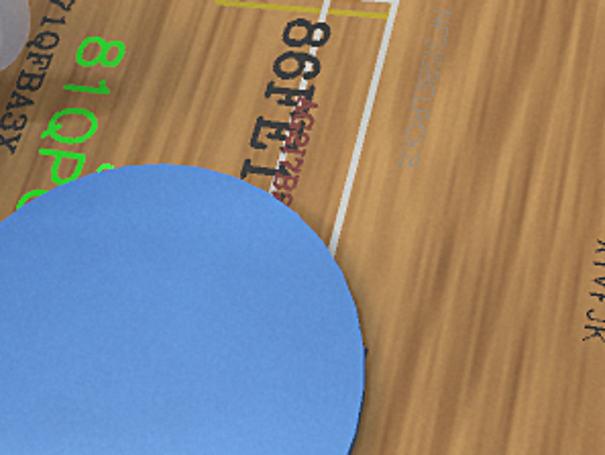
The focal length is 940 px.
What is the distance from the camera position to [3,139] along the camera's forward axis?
0.731 ft

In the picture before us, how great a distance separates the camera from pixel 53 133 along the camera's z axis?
0.726 ft

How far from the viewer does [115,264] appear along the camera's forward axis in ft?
0.650

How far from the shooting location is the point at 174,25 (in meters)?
0.231

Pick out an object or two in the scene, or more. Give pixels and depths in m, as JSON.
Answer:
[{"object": "coaster", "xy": [133, 396], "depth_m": 0.184}]

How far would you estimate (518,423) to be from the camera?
175 mm
